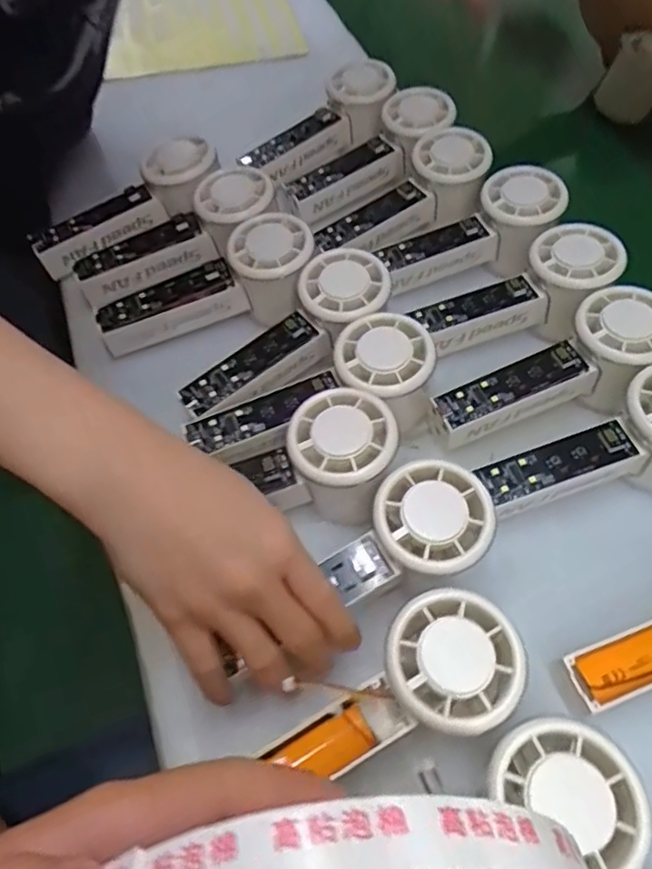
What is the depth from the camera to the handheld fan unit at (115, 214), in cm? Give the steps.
Opposite edges: (49, 274), (215, 148)
Physical span across the view ≈ 15.4 cm
Span in pixels = sqrt((215 - 49)^2 + (274 - 148)^2) = 208 px
Focal length ≈ 630 px
Depth = focal length * physical span / span in pixels = 630 * 15.4 / 208 = 46.6 cm
